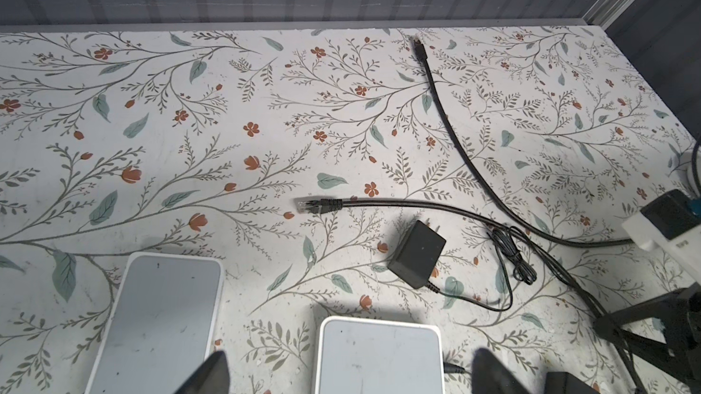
Which way must the larger switch @ [161, 335] move to reach the smaller switch @ [380, 371], left or right? -> Right.
Should the gripper move down or up in the image to stay away from the smaller switch @ [380, 371]? -> Up.
